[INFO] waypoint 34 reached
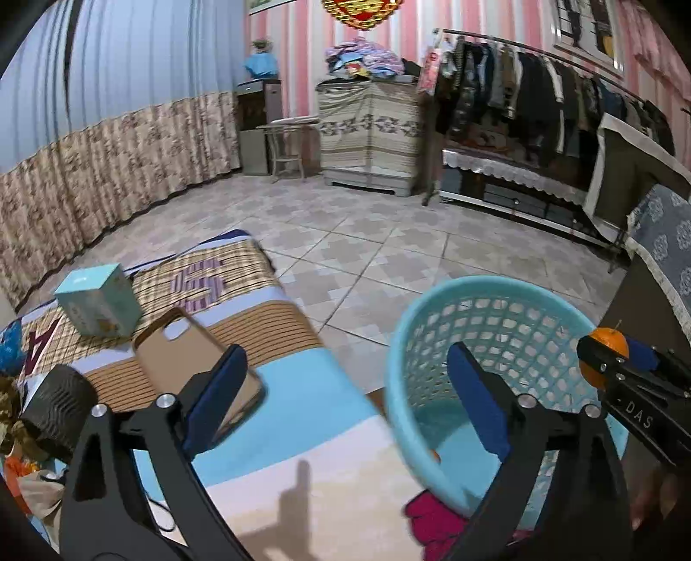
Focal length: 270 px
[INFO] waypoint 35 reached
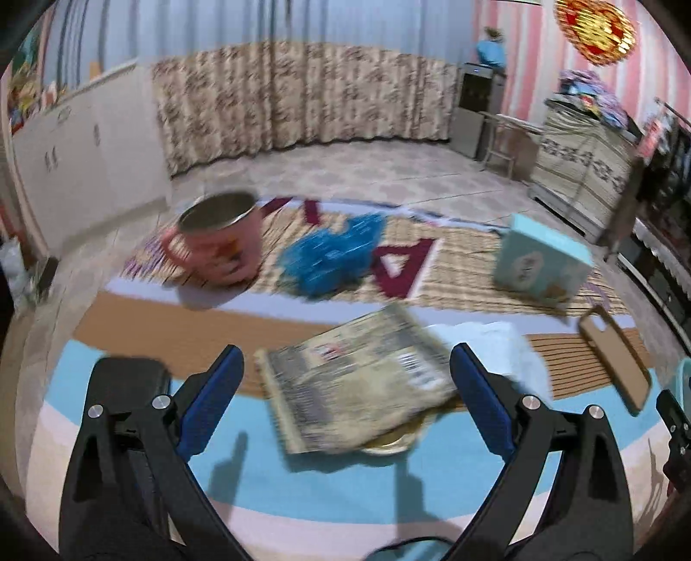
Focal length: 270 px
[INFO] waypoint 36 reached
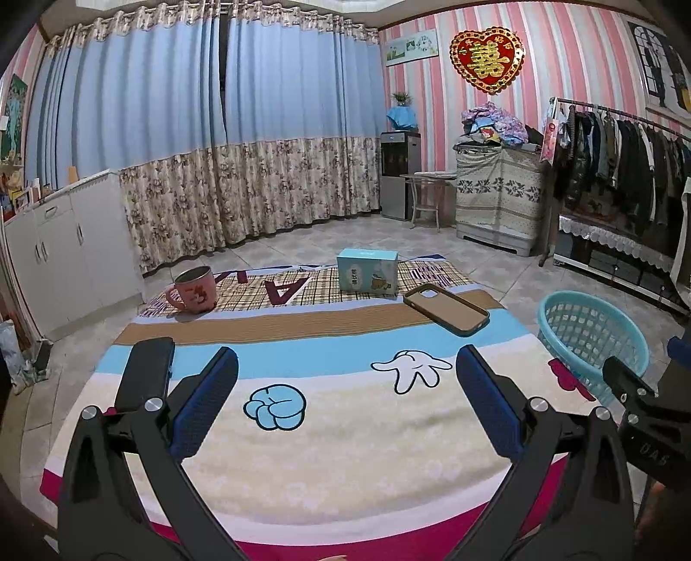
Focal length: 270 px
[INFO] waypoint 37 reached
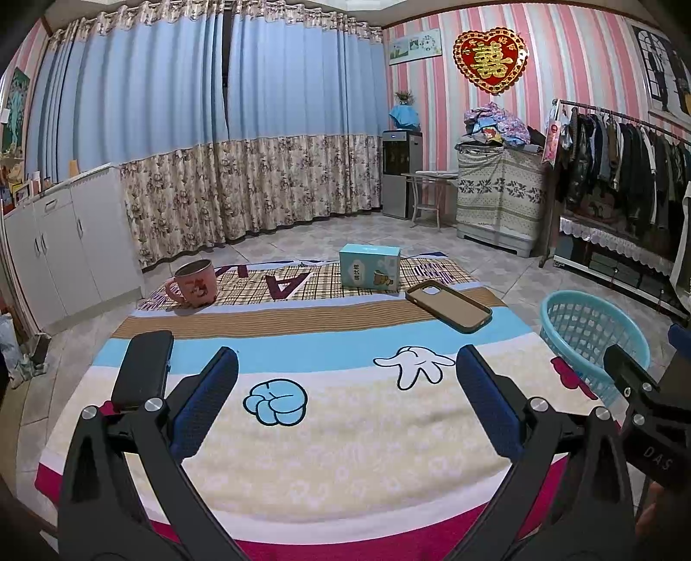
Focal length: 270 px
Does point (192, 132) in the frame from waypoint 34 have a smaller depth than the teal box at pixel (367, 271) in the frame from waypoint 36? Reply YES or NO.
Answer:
NO.
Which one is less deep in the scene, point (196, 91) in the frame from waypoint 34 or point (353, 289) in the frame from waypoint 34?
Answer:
Point (353, 289) in the frame from waypoint 34.
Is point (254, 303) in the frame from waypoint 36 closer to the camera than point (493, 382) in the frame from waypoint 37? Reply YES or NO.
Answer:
NO.
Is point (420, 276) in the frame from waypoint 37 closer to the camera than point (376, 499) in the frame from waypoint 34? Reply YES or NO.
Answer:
NO.
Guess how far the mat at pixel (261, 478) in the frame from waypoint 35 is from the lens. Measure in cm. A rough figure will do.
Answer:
Around 12 centimetres.
